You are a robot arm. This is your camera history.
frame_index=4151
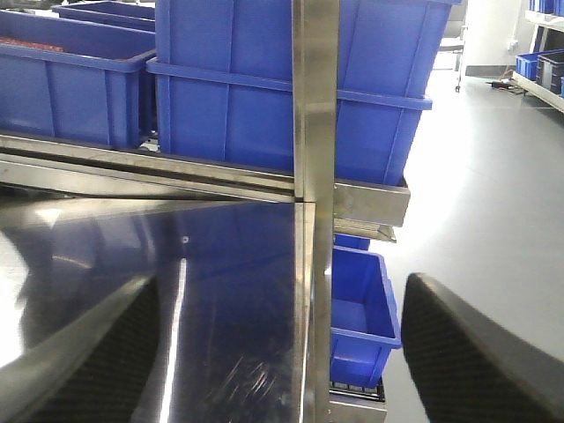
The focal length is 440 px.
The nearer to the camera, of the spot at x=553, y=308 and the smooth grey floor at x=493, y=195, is the spot at x=553, y=308.
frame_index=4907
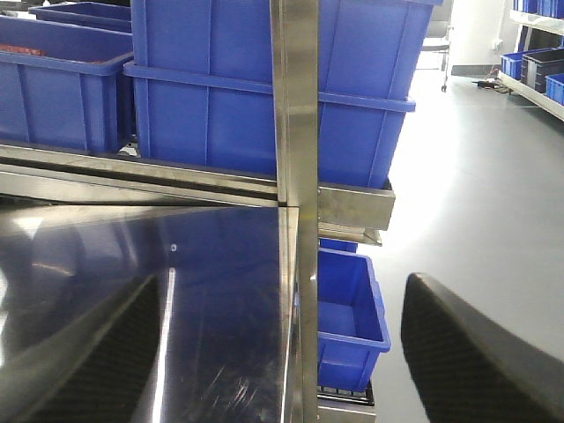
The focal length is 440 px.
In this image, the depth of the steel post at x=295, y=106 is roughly 0.63 m.
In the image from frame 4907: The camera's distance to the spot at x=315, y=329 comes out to 0.81 m.
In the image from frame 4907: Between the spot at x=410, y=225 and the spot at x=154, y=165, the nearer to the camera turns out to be the spot at x=154, y=165.
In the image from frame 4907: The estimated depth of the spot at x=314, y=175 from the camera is 0.69 m.
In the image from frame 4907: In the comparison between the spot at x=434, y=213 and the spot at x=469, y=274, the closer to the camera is the spot at x=469, y=274.
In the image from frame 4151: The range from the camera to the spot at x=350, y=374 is 1.11 m.
